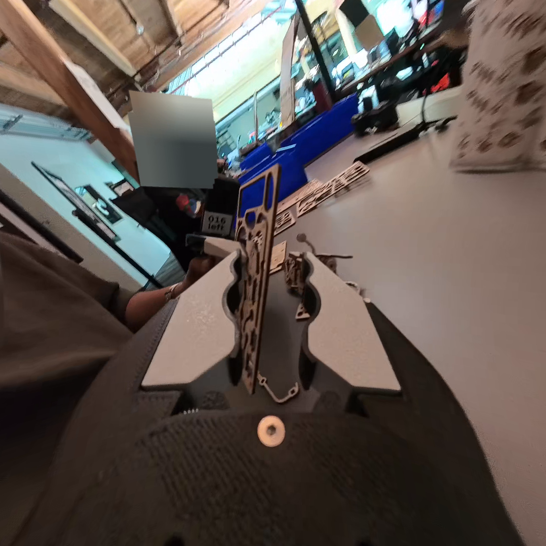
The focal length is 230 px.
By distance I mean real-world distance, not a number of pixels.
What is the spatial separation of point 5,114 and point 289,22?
5.376 m

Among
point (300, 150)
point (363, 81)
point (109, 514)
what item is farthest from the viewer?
point (363, 81)

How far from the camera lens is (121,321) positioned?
39.7cm

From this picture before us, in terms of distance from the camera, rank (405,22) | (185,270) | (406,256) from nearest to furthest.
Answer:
(406,256) < (185,270) < (405,22)

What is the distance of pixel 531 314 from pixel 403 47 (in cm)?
280.7

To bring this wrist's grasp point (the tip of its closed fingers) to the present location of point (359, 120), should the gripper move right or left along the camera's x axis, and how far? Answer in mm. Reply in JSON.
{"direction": "right", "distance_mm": 265}

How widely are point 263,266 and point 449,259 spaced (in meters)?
0.178

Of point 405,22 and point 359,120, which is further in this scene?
point 405,22

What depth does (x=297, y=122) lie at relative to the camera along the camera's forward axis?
1051mm

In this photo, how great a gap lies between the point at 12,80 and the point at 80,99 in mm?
3122

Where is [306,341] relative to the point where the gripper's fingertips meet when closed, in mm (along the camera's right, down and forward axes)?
(11, 37, -76)

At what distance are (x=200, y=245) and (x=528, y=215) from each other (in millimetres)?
305

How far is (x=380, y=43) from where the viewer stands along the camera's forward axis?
2.102 m

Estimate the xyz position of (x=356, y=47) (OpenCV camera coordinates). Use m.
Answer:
(1.544, -4.181, 4.239)

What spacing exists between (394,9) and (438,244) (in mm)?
5910

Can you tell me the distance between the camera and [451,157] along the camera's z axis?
30.8 cm

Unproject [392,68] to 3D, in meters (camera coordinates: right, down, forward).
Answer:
(1.083, -1.861, 2.084)

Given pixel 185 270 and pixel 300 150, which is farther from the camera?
pixel 185 270

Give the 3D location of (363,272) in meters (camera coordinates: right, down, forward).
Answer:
(0.104, -0.001, 0.265)

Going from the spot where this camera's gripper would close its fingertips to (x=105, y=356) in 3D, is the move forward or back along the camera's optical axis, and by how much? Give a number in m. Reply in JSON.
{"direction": "forward", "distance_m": 0.124}

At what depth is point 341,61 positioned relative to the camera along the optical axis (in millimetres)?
4420

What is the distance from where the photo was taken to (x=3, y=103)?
3.476 metres

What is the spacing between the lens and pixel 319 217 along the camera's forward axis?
17.52 inches

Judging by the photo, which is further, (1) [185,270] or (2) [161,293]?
(1) [185,270]

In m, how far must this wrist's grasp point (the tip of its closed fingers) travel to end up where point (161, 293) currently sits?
0.298

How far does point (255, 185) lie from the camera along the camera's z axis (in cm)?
66.5

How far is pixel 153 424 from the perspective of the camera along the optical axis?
0.178 ft
